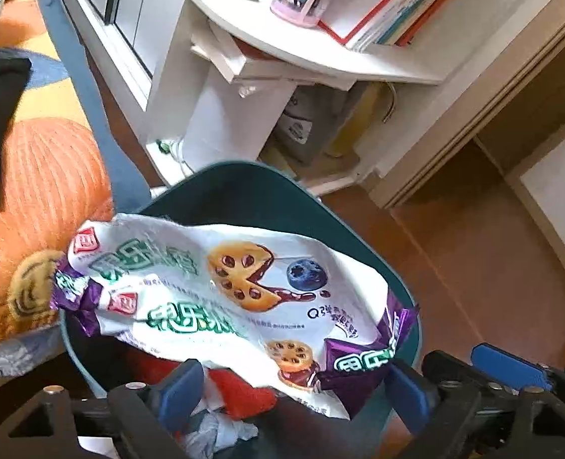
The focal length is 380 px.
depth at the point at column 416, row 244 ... 1.098 m
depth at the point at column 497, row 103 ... 0.792 m
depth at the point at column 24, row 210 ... 0.268 m
